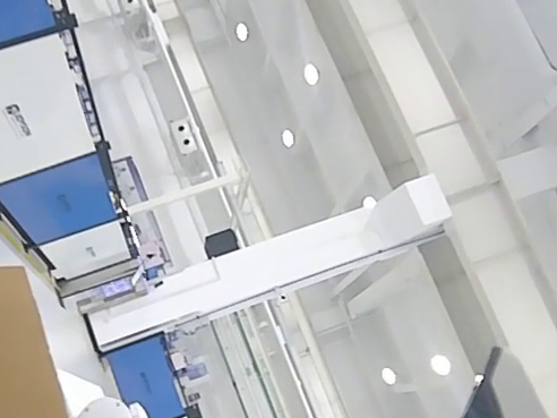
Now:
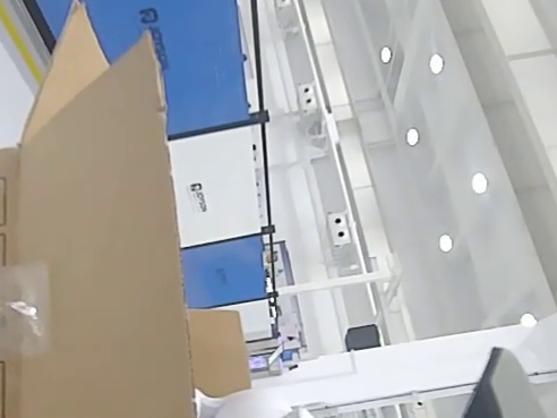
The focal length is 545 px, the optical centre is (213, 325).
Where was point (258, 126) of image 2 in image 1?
[67, 32]
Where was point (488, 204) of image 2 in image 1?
[321, 94]
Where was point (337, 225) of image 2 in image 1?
[181, 133]
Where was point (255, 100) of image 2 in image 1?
[57, 3]
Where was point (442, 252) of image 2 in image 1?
[285, 147]
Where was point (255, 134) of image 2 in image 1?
[66, 41]
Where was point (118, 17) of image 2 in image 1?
out of view
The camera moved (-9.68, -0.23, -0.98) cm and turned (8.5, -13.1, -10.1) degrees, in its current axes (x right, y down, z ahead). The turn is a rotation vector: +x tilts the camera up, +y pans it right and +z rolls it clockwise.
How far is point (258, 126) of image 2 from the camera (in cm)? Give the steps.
Match in image 1: (67, 32)
Lens distortion: too large to triangulate
Estimated depth ≈ 328.4 cm
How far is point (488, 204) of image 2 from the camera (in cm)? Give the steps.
Match in image 1: (321, 94)
Lens distortion: small
With the camera's turn undone = (321, 94) rotated by (-8.5, 13.1, 10.1) degrees = (484, 204)
Parallax in x = 484 - 488 = -4 px, too small to triangulate
Estimated depth ≈ 565.2 cm
